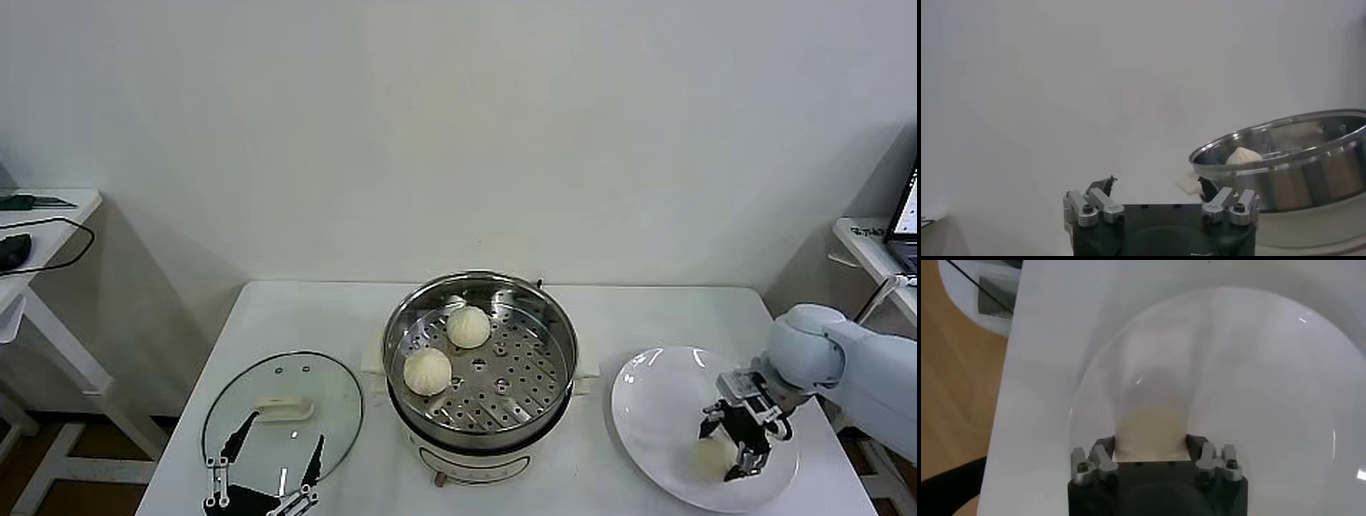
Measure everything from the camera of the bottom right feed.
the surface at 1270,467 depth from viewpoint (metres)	0.244
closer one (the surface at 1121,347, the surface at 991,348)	surface at 1121,347
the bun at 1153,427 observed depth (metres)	0.228
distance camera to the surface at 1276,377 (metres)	0.238
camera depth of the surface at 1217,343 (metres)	0.236
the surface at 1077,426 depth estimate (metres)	0.232
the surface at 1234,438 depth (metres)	0.246
